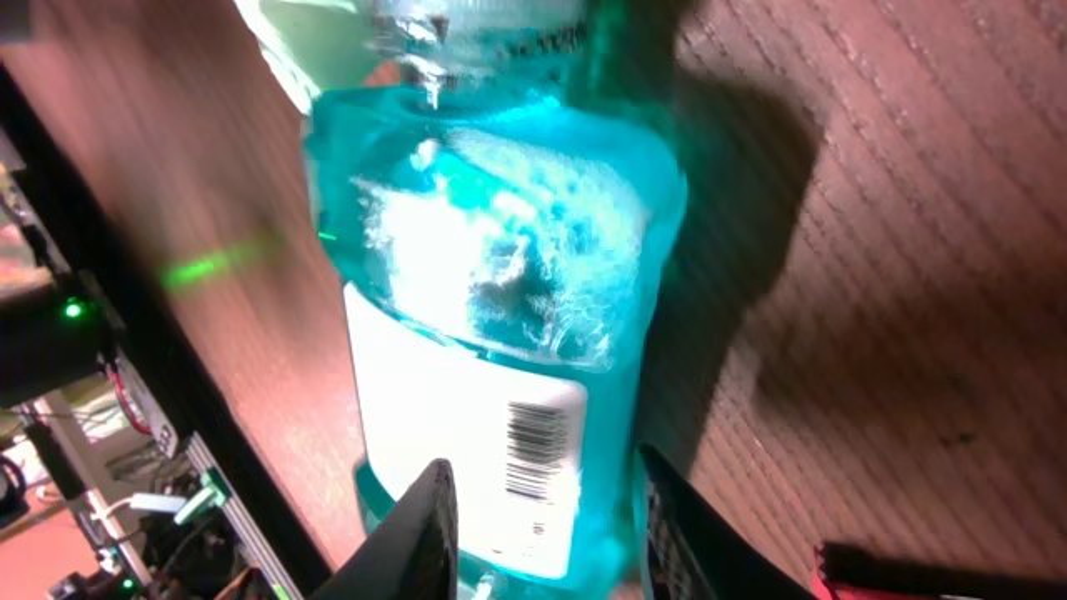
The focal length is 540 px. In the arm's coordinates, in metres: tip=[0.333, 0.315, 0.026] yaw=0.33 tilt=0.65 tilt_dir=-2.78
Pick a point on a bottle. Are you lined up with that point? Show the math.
Bottle: pixel (497, 199)
Going straight down, the gripper lands at: (541, 482)
Offset right in the picture ≈ -0.004 m
Offset up in the picture ≈ 0.052 m
Picture right, in the arm's axes = (cos(yaw), sin(yaw)) = (cos(0.33), sin(0.33)) = (0.946, 0.324)
Picture up, in the arm's axes = (-sin(yaw), cos(yaw)) = (-0.324, 0.946)
Move = offset right * picture right + offset up * picture up = -0.004 * (0.946, 0.324) + 0.052 * (-0.324, 0.946) = (-0.021, 0.048) m
Goal = tip + move = (0.333, 0.315) + (-0.021, 0.048) = (0.312, 0.363) m
Distance to move = sqrt((-0.021)^2 + 0.048^2) = 0.052 m
Lined up (within 0.02 m)? 0.052 >= 0.02, so no
